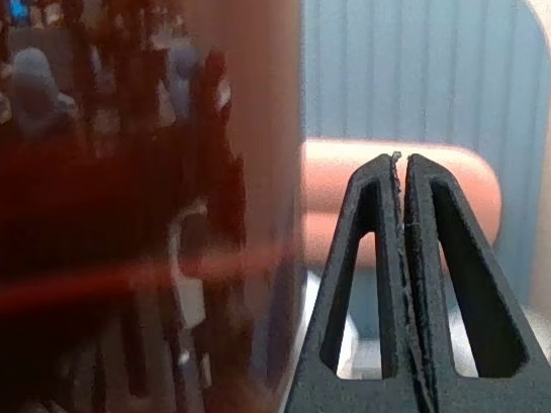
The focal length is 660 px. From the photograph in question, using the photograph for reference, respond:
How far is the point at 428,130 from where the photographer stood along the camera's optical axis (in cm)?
112.8

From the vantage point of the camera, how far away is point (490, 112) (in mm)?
1088

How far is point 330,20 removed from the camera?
1124 mm

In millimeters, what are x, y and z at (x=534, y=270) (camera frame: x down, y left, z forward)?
(118, -478, 1176)

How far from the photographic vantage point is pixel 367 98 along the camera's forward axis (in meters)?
1.14

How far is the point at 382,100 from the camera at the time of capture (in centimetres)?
113.7

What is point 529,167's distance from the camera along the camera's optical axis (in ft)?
3.60

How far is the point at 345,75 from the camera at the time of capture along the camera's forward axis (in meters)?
1.14

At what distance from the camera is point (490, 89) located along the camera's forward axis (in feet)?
3.53

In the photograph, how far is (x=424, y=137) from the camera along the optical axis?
113.2 centimetres
